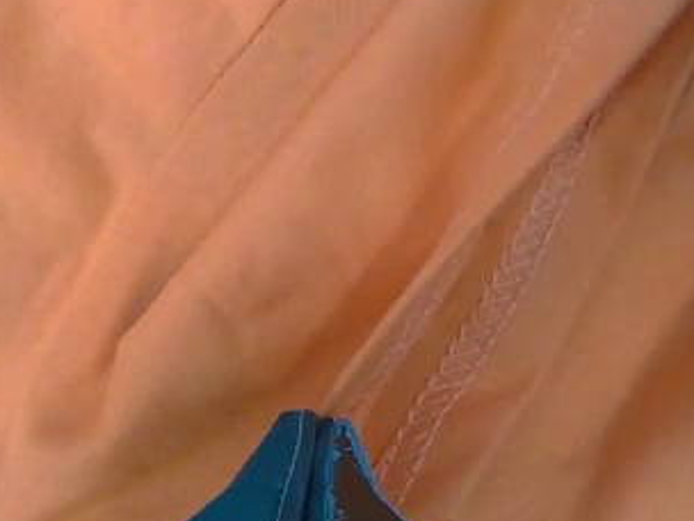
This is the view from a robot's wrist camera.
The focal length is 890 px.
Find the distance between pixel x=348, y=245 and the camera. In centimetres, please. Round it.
The depth is 16 centimetres.
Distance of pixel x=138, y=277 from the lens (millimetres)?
Close to 156 millimetres.
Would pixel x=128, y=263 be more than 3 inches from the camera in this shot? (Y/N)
Y
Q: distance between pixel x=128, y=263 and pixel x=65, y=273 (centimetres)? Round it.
About 1 centimetre, straight-line.
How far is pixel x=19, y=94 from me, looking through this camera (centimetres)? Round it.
That's 16 centimetres.
